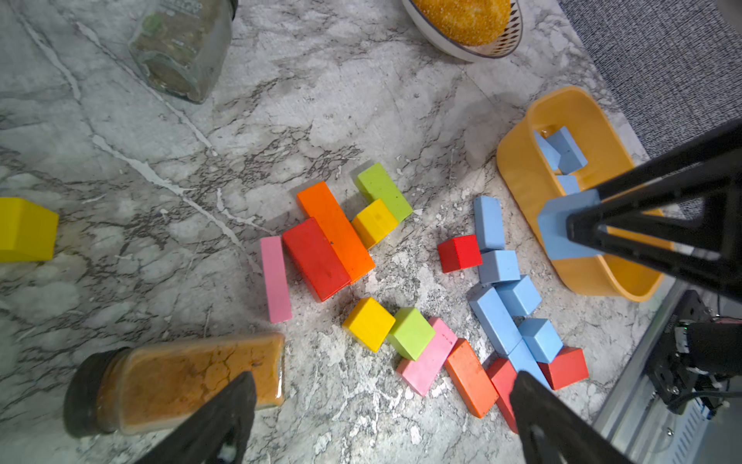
Question: Would the test x > width / 2 evaluate to true for the spice jar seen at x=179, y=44?
Answer: no

Question: Seen through the back of a slide of this image, which side holds the spice jar, right or left?
Answer: right

Question: In a top-bottom mirrored copy of this photo, which side shows the yellow tray seen at x=599, y=276, right or left?
Answer: right

